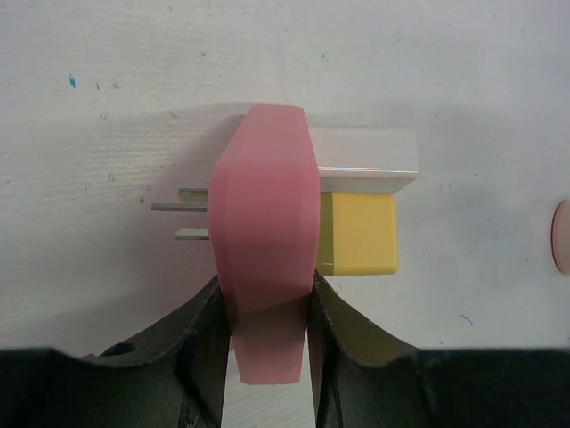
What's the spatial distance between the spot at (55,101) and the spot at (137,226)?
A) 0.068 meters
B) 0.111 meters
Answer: A
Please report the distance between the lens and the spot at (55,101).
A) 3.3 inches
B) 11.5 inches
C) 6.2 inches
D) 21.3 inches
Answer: C
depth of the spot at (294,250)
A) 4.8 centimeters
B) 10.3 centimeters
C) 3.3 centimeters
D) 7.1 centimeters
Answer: B
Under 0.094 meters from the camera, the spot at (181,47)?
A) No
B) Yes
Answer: A
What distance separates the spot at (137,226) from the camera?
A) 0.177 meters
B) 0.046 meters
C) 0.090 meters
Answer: A
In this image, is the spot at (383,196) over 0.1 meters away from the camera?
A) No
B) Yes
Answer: B
